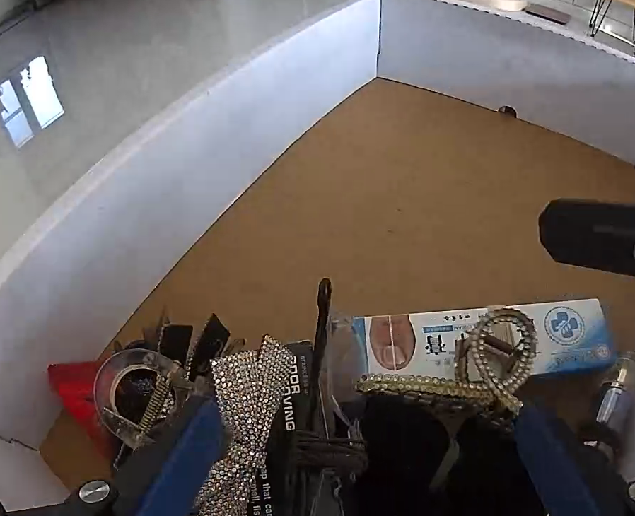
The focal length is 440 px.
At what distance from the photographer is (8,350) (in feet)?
0.569

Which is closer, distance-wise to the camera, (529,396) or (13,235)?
(529,396)

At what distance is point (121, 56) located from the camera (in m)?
2.083

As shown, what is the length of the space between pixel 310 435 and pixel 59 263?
148 mm

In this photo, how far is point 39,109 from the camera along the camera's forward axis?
182.7 cm

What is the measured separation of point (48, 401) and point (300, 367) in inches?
6.07

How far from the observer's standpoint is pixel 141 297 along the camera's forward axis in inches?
10.41

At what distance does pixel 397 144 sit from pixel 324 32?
4.45 inches

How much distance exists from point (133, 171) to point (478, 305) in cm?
21.2

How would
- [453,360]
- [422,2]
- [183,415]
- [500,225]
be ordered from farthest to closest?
[422,2]
[500,225]
[453,360]
[183,415]

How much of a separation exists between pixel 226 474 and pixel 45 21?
4.551 metres

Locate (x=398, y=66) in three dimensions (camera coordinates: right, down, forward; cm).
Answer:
(7.8, -19.6, 40.9)

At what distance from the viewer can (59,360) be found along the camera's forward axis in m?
0.210

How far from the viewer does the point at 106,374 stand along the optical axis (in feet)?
0.552

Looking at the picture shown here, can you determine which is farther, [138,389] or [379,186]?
[379,186]

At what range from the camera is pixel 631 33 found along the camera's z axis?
1803mm

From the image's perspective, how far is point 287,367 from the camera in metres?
0.182

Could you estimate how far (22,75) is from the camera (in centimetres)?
224.0

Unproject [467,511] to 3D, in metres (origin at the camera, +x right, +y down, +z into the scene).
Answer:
(0.063, 0.110, 0.157)

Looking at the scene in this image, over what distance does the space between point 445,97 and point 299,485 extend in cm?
37.6

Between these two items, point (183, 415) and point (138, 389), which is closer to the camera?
point (183, 415)

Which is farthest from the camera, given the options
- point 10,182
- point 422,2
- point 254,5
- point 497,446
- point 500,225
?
point 254,5

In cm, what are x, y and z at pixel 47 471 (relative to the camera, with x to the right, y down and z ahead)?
(-15.5, 11.4, 18.8)
